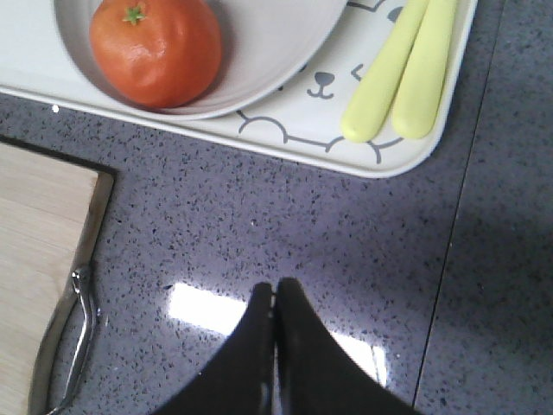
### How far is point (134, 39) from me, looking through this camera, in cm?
It's 22.2 cm away.

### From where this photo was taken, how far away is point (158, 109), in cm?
26.2 cm.

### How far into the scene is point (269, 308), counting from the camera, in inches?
Its depth is about 3.8 in.

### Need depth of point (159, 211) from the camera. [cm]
About 27.5 cm.

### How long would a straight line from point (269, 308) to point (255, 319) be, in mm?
6 mm

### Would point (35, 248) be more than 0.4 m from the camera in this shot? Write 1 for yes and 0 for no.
0

